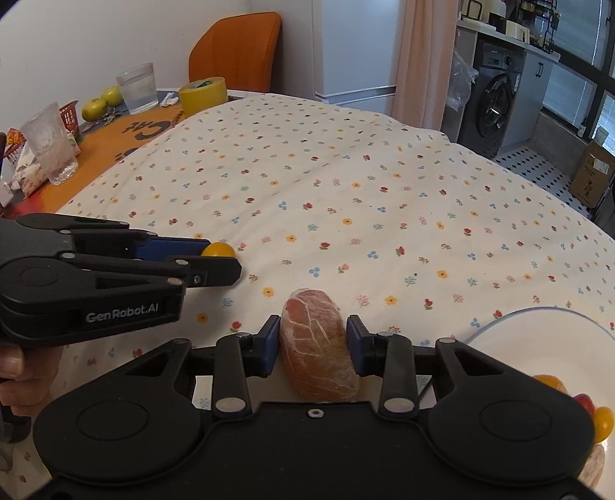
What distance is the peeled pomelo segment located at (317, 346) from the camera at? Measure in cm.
I'd say 11.9 cm.

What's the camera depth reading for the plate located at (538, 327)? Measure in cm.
It's 12.4 cm away.

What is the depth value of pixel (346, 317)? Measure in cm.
About 17.2 cm.

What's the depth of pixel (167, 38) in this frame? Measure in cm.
Looks like 78.9 cm.

